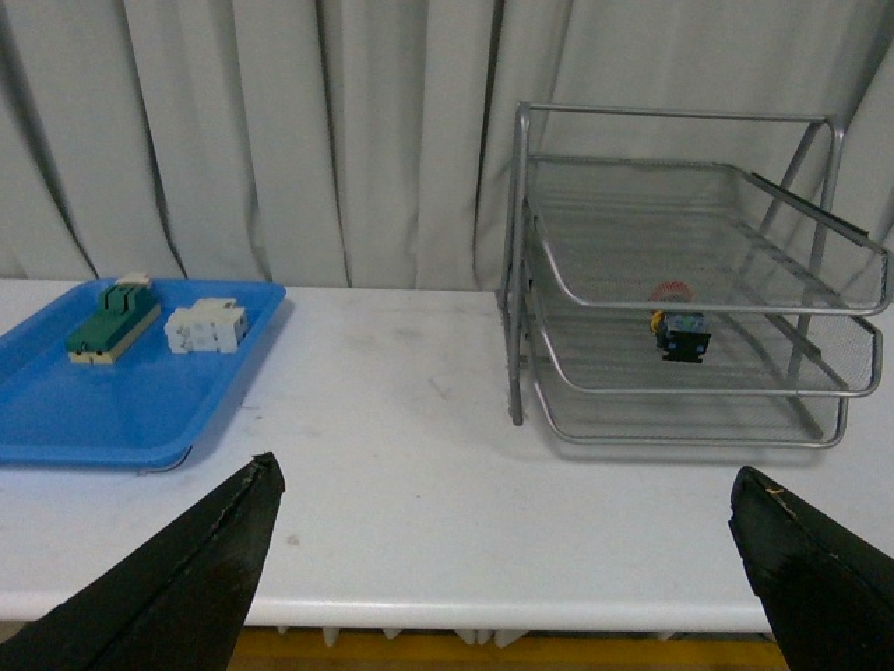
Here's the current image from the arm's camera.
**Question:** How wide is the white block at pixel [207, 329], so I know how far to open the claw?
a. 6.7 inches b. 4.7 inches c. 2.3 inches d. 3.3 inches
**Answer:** d

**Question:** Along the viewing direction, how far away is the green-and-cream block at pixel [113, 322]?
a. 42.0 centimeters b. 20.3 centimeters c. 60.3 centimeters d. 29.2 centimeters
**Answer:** c

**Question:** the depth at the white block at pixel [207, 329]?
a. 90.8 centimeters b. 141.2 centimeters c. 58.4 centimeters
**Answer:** c

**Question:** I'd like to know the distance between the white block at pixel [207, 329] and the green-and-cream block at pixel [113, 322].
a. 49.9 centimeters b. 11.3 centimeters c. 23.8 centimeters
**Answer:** b

